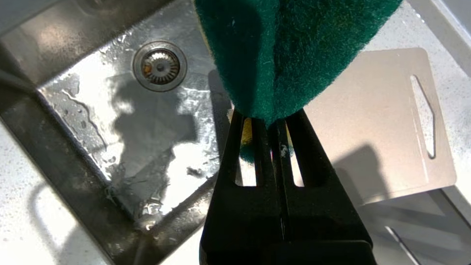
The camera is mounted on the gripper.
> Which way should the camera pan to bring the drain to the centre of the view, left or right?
left
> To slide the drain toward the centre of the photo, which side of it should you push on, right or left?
left
